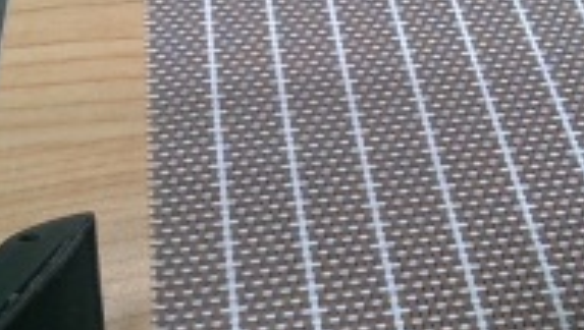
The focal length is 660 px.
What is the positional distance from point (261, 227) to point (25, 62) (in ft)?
0.202

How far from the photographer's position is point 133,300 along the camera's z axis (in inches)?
4.21

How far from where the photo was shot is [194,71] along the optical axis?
0.436 ft

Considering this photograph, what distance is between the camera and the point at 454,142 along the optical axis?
0.401ft

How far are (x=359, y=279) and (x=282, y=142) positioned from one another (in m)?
0.030

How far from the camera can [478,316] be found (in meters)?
0.104

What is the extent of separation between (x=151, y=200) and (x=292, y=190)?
0.025m

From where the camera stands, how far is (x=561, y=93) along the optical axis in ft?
0.419

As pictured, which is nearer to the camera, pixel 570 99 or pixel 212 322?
pixel 212 322

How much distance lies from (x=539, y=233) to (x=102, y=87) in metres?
0.086

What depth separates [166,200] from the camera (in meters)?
0.117

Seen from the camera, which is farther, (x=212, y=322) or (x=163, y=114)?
(x=163, y=114)

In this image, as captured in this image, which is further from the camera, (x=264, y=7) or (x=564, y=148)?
(x=264, y=7)

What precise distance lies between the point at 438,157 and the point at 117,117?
6.1 centimetres

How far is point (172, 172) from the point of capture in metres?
0.120

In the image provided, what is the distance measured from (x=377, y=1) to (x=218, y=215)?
2.34 inches

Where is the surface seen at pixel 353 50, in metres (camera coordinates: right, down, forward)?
(0.012, -0.023, 0.135)

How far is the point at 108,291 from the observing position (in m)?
0.108

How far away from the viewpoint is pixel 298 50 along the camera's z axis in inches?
5.33

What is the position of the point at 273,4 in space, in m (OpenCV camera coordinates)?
(-0.004, -0.034, 0.142)

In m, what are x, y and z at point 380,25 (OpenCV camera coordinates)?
(0.018, -0.028, 0.138)
